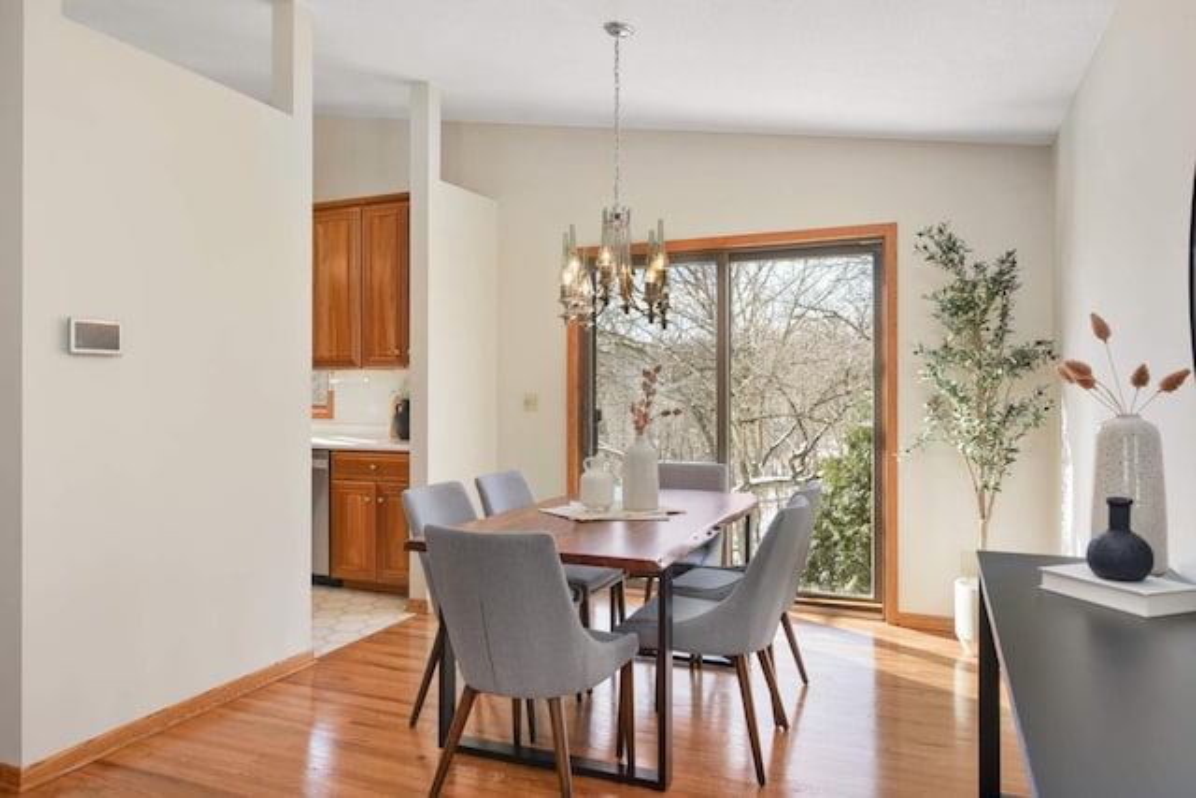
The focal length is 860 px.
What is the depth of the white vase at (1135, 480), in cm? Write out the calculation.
Opposite edges: (1147, 420), (1153, 572)
Real span ≈ 32.3 cm
Apparent span = √((1153 − 1147)² + (572 − 420)²) = 152 px
Depth = focal length × real span / apparent span = 860 × 32.3 / 152 = 182.7 cm
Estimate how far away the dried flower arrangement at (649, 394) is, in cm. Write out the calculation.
Opposite edges: (642, 368), (666, 419)
Real span ≈ 22.2 cm
Apparent span = √((666 − 642)² + (419 − 368)²) = 56 px
Depth = focal length × real span / apparent span = 860 × 22.2 / 56 = 340.9 cm
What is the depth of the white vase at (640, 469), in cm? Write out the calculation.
Opposite edges: (640, 434), (640, 512)
Real span ≈ 31.6 cm
Apparent span = 512 − 434 = 78 px
Depth = focal length × real span / apparent span = 860 × 31.6 / 78 = 348.4 cm
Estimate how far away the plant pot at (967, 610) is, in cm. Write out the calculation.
Opposite edges: (966, 577), (966, 652)
Real span ≈ 36.7 cm
Apparent span = 652 − 577 = 75 px
Depth = focal length × real span / apparent span = 860 × 36.7 / 75 = 420.8 cm
